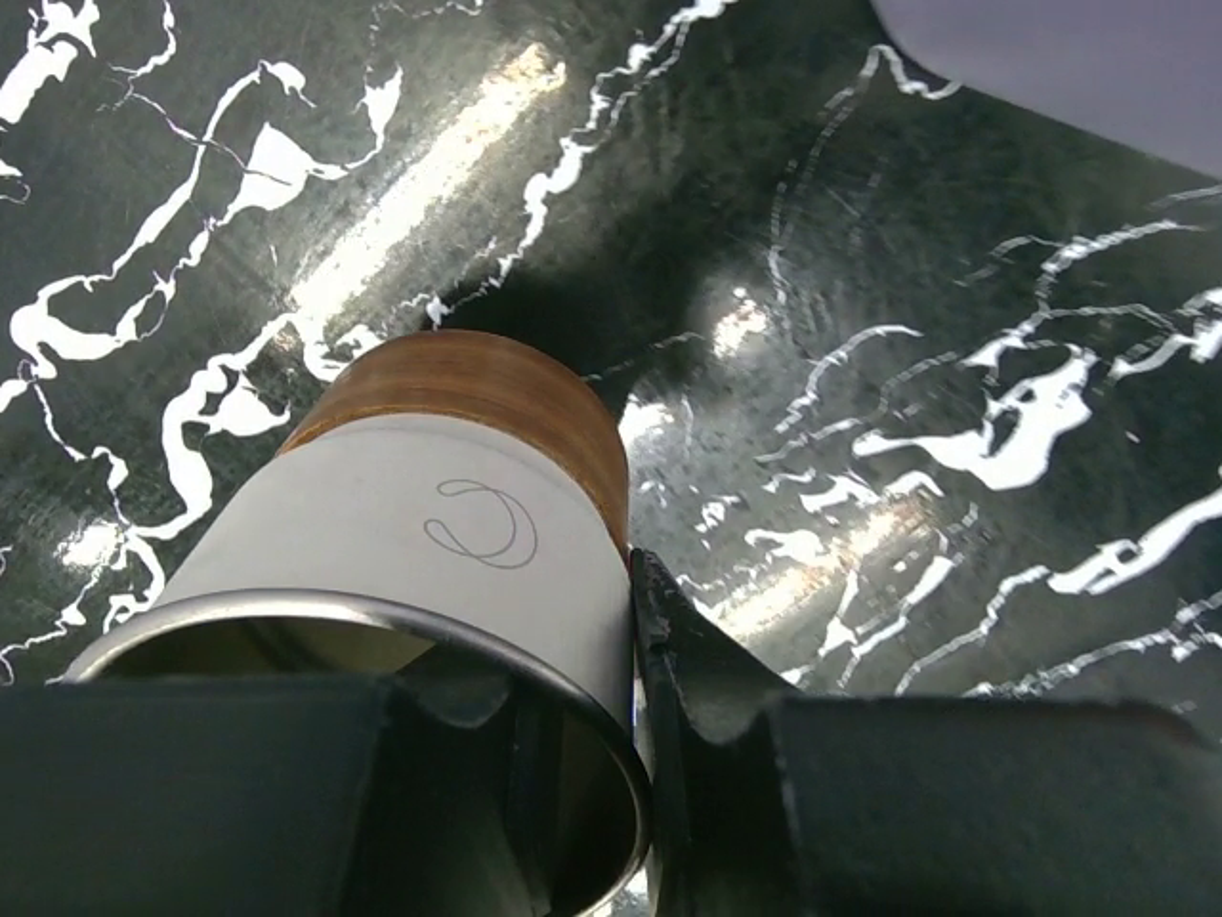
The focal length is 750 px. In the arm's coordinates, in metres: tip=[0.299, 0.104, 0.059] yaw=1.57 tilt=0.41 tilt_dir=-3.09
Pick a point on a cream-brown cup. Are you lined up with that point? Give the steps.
Cream-brown cup: at (421, 518)
Going straight down, the gripper lands at: (611, 455)
Offset right in the picture ≈ -0.022 m
Offset up in the picture ≈ 0.036 m, ignoring height (the point only appears below the landing spot because of the viewpoint)
Picture right, in the arm's axes = (cos(yaw), sin(yaw)) = (cos(1.57), sin(1.57)) = (0.001, 1.000)
Picture up, in the arm's axes = (-sin(yaw), cos(yaw)) = (-1.000, 0.001)
Move = offset right × picture right + offset up × picture up = -0.022 × (0.001, 1.000) + 0.036 × (-1.000, 0.001) = (-0.036, -0.022) m
Target = tip + move = (0.299, 0.104) + (-0.036, -0.022) = (0.263, 0.082) m
Distance to move = √((-0.036)² + (-0.022)²) = 0.042 m
Lined up (within 0.02 m)? 0.042 ≥ 0.02, so no
